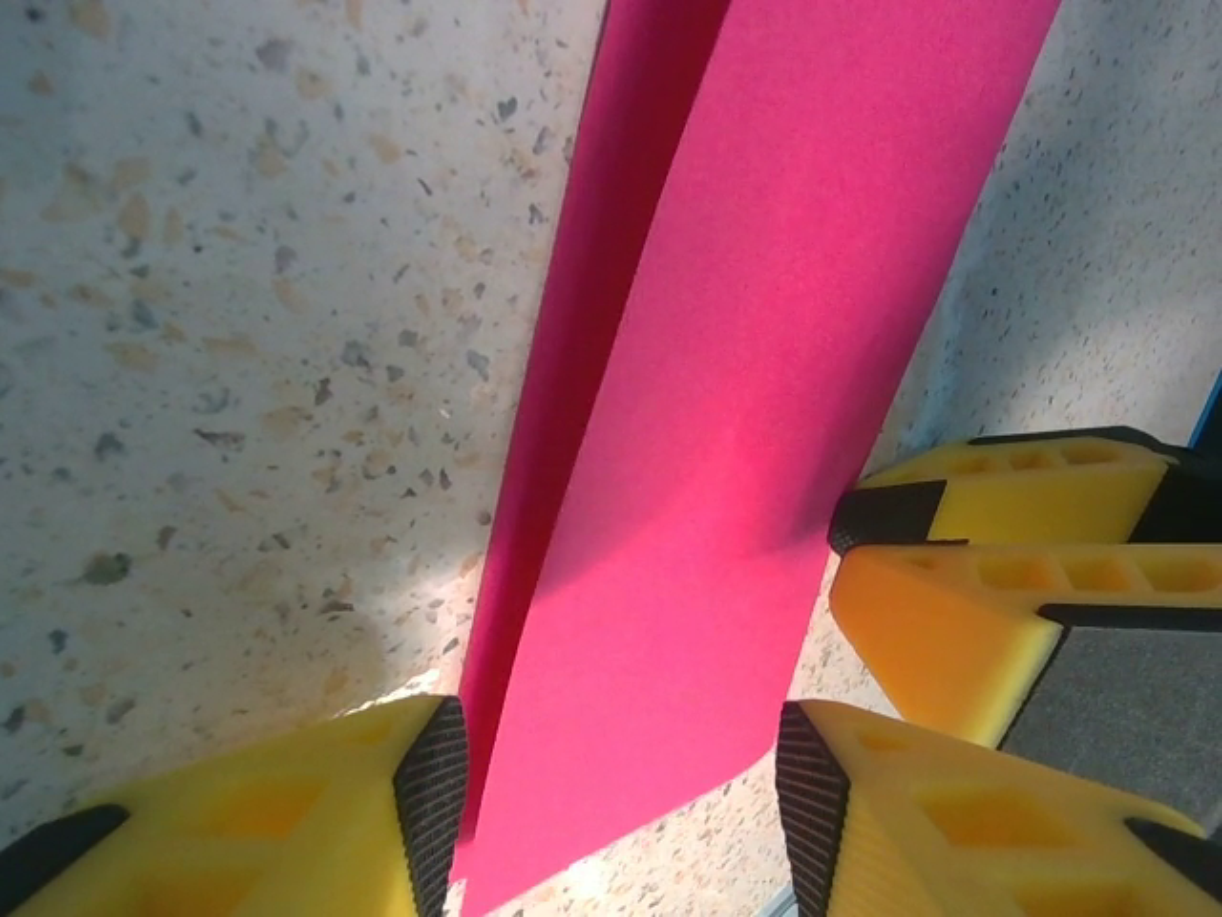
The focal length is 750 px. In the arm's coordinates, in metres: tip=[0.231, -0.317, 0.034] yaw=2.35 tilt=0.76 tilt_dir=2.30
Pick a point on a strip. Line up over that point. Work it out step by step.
Strip: at (619, 805)
Going straight down, the gripper lands at: (519, 642)
Error right in the image ≈ 0.020 m
Error up in the image ≈ -0.056 m
Image right, in the arm's axes = (cos(yaw), sin(yaw)) = (cos(2.35), sin(2.35)) = (-0.703, 0.711)
Image up, in the arm's axes = (-sin(yaw), cos(yaw)) = (-0.711, -0.703)
Move = error right × image right + error up × image up = 0.020 × (-0.703, 0.711) + (-0.056) × (-0.711, -0.703) = (0.026, 0.054) m
New position = tip + move = (0.231, -0.317) + (0.026, 0.054) = (0.257, -0.263) m
Length of the move = √(0.026² + 0.054²) = 0.060 m
Lined up to begin with (within 0.02 m)? 0.060 ≥ 0.02, so no
